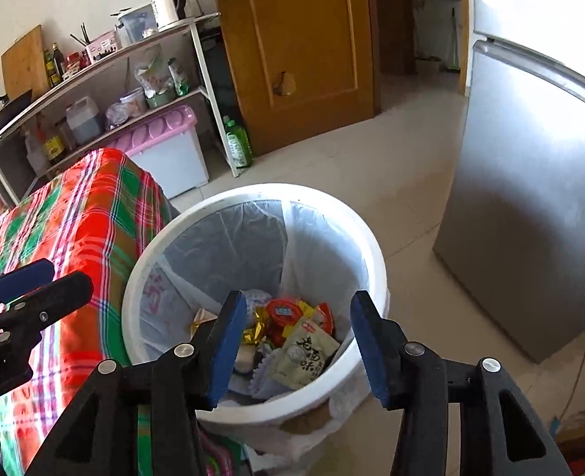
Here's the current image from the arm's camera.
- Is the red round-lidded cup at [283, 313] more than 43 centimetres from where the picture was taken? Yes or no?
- no
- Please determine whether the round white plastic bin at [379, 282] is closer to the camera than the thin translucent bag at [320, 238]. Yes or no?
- yes
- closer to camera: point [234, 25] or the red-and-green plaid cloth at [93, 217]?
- The red-and-green plaid cloth at [93, 217], it seems.
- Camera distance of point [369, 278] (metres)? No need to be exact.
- Somewhere near 0.21 metres.
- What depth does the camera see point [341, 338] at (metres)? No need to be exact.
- The depth is 0.29 metres.
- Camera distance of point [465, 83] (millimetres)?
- 1640 millimetres, roughly.
